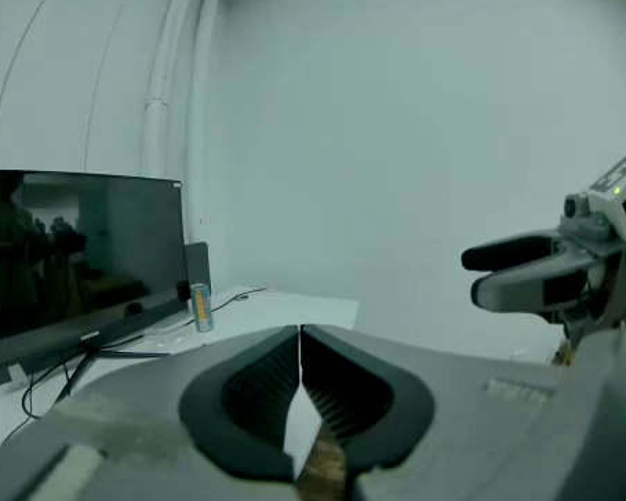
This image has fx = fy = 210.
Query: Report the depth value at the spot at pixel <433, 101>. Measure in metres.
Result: 0.613
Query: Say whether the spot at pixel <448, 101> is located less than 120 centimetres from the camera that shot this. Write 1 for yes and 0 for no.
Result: 1
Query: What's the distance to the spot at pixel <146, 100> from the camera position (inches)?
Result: 19.8
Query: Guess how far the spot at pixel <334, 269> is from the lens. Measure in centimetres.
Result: 86.1
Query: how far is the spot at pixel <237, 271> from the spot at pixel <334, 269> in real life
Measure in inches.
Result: 19.3
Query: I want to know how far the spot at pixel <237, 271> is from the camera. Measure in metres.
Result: 1.018
